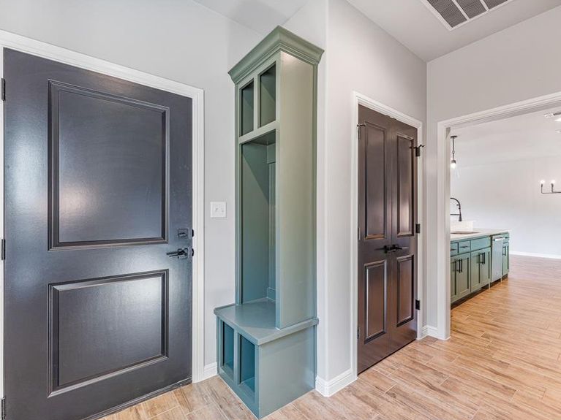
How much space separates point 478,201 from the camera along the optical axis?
340 inches

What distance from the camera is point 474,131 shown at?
4861 millimetres

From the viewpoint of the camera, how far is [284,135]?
1.84m

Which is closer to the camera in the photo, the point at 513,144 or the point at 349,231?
the point at 349,231

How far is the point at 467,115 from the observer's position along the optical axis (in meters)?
2.54

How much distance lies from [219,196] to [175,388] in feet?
4.56

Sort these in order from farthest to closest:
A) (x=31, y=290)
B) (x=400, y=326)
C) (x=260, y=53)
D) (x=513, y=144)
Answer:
(x=513, y=144)
(x=400, y=326)
(x=260, y=53)
(x=31, y=290)

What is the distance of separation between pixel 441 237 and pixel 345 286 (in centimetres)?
132

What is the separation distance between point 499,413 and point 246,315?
5.72 ft

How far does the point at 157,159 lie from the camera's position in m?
1.97

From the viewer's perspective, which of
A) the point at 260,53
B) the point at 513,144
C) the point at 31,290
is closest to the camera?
the point at 31,290

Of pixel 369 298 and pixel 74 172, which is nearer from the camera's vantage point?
pixel 74 172

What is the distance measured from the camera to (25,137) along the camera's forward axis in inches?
62.7

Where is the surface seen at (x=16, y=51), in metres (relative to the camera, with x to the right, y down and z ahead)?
(-1.37, -0.82, 1.58)

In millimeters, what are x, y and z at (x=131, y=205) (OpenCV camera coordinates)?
(-944, -27, 1880)

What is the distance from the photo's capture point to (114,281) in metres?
1.82

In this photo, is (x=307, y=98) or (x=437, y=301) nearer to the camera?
(x=307, y=98)

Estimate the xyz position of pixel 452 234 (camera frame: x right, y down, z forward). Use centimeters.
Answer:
(277, 39, 435)

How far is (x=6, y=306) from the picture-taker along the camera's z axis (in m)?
1.55

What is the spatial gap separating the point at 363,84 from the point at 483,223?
8.70m

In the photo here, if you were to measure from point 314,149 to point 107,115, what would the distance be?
51.8 inches

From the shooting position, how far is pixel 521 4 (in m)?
2.01

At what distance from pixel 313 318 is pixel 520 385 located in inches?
62.9
